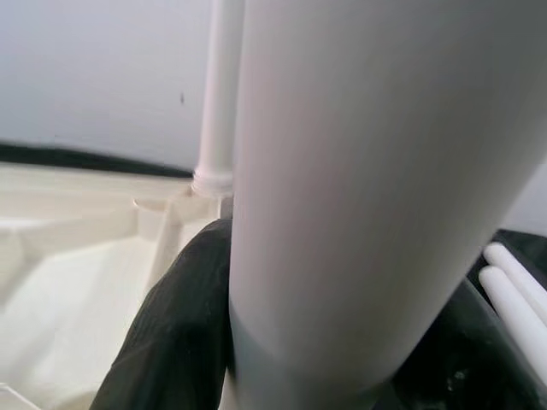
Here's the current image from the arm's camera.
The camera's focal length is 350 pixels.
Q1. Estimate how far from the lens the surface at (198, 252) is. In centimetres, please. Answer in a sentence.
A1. In camera coordinates, the surface at (198, 252) has a depth of 6.5 centimetres.

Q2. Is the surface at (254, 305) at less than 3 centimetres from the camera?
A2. no

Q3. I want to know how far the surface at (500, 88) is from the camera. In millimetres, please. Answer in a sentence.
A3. Seen from the camera, the surface at (500, 88) lies at a depth of 45 millimetres.

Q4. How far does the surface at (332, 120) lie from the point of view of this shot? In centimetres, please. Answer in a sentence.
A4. In this image, the depth of the surface at (332, 120) is roughly 5.1 centimetres.

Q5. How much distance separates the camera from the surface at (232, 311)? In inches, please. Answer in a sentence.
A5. The surface at (232, 311) appears at a camera distance of 2.5 inches.

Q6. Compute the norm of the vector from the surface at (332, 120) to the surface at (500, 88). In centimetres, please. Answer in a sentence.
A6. The real-world distance between the surface at (332, 120) and the surface at (500, 88) is approximately 2.2 centimetres.

